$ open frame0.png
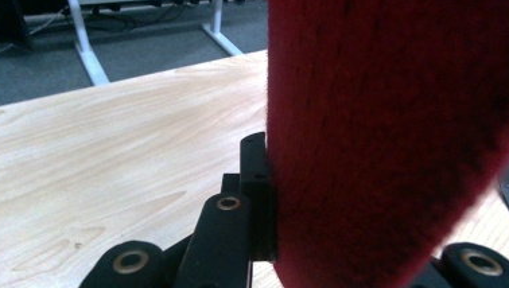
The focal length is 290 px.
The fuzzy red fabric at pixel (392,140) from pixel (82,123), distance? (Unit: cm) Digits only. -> 33.2
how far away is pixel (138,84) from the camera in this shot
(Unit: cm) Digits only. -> 37.1
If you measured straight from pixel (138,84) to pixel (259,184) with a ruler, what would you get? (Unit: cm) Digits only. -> 33.3
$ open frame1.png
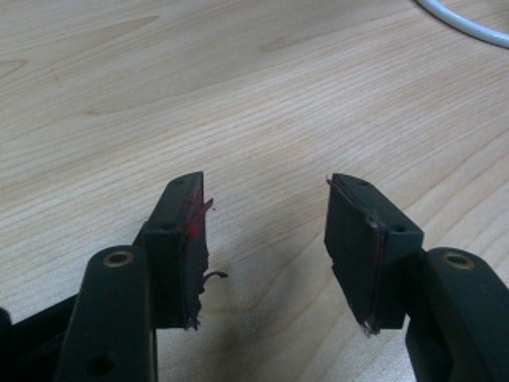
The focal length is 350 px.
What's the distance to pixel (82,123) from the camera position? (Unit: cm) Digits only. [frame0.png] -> 30.6
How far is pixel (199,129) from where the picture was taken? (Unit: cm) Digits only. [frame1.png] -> 15.2
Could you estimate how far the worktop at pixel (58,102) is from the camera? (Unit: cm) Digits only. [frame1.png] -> 15.6
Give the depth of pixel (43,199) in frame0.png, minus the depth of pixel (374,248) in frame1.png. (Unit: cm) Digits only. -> 16.1
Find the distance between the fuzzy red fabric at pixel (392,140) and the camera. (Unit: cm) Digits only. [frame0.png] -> 4.7
